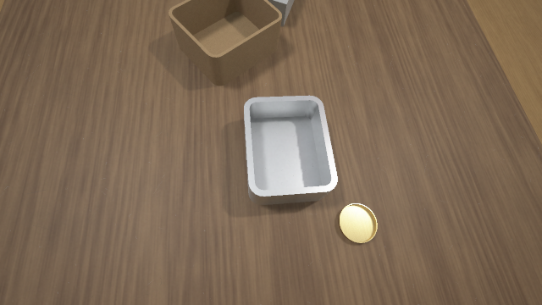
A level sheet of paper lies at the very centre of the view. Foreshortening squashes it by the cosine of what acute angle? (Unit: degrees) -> 23
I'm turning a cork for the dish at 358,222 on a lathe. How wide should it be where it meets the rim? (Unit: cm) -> 5.3
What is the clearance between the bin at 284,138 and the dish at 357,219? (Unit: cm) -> 3.2
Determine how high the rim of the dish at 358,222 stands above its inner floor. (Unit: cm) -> 0.7
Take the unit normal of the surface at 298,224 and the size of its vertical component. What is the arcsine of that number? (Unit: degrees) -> 90
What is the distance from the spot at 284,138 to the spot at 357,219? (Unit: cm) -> 16.3
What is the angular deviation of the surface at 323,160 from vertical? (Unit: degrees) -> 1
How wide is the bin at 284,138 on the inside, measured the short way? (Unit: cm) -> 10.2
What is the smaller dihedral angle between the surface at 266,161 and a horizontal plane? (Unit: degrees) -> 0
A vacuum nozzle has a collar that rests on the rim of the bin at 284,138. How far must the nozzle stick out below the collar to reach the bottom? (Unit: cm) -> 4.8
